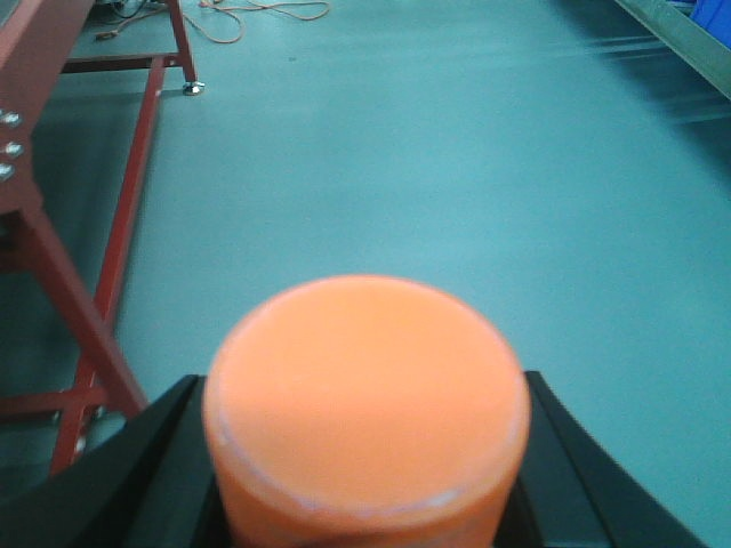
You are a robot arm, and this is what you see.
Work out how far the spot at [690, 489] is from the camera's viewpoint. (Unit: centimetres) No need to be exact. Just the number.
107
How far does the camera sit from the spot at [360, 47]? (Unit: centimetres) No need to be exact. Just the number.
233
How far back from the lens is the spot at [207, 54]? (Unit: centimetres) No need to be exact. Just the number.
233
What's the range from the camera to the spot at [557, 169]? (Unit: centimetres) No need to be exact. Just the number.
175
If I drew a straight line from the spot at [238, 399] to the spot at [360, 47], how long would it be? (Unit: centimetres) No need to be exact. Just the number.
240
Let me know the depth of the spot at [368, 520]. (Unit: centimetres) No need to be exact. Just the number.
7
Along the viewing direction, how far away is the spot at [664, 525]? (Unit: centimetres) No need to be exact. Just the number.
9
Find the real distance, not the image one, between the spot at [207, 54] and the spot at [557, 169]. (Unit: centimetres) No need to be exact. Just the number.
146
